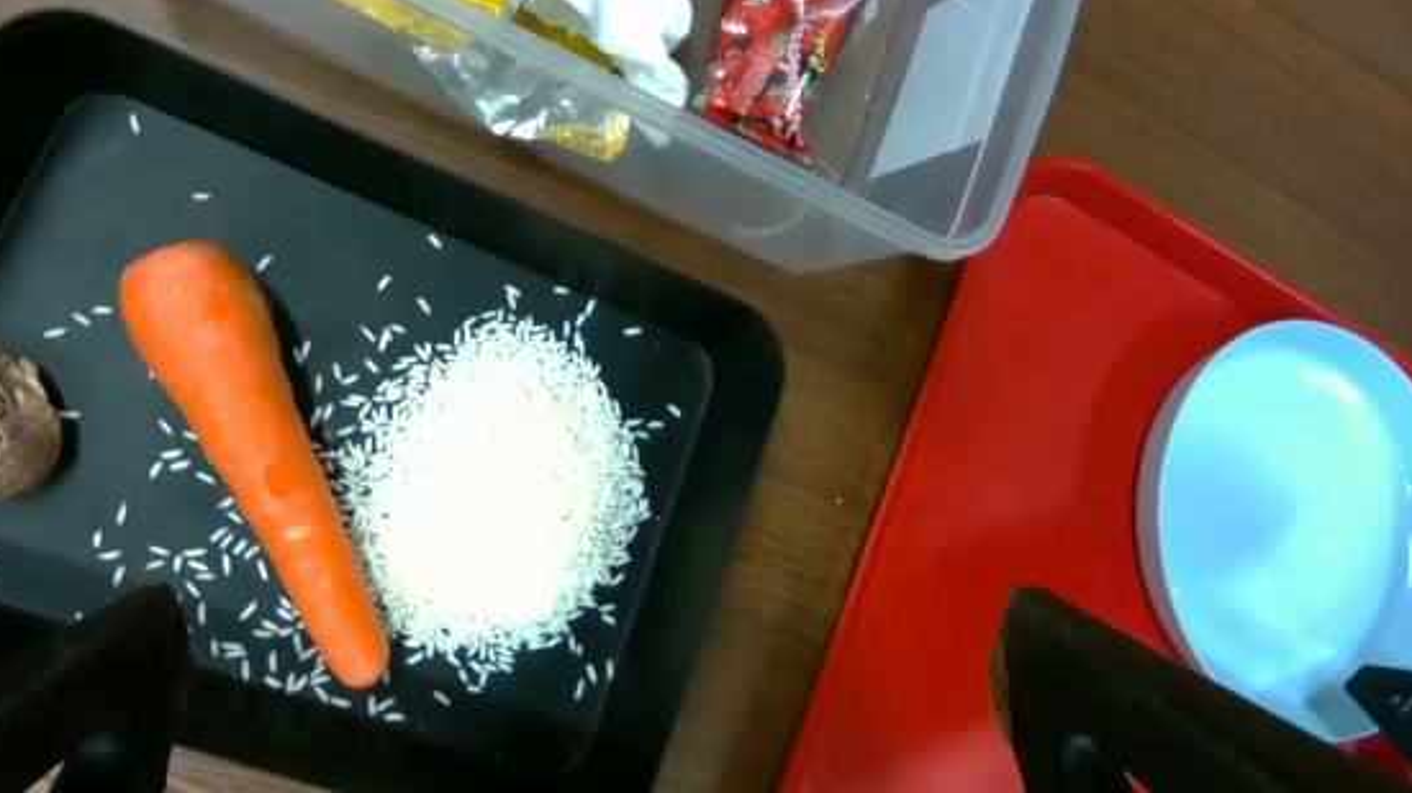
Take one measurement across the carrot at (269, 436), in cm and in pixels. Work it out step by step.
Physical span ≈ 13.4 cm
Opposite edges: (156, 250), (381, 621)
Span in the image = sqrt((381 - 156)^2 + (621 - 250)^2) = 434 px
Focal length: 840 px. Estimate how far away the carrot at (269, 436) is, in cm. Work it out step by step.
Depth = focal length * physical span / span in the image = 840 * 13.4 / 434 = 25.9 cm
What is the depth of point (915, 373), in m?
0.352
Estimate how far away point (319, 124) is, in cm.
27.1
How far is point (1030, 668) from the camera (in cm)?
8.8
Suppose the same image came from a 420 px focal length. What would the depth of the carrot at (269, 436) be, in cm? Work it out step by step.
Depth = focal length * physical span / span in the image = 420 * 13.4 / 434 = 13.0 cm
